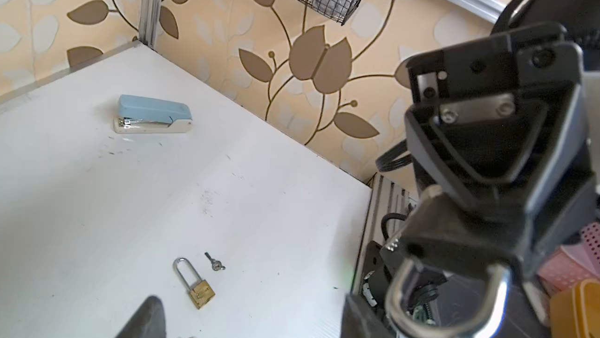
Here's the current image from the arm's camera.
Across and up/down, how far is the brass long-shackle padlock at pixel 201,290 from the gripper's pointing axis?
76 mm to the left and 303 mm down.

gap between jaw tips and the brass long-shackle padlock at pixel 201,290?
401 mm.

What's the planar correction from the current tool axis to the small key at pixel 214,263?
60 mm to the left and 305 mm down.

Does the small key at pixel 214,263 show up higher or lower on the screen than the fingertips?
Higher.

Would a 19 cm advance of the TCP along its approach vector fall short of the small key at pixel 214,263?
Yes.

